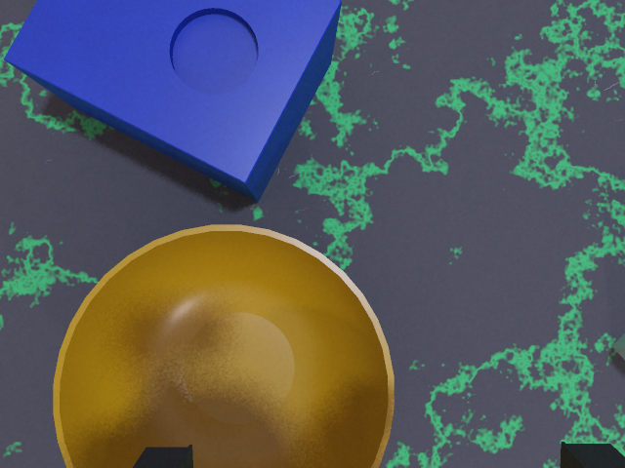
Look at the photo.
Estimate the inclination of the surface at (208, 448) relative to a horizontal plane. 39 deg.
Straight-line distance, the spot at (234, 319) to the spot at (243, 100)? 5 in.
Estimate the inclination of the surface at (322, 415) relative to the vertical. 45 deg.
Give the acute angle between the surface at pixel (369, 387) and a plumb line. 23 deg.
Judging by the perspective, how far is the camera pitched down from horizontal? 86 deg.
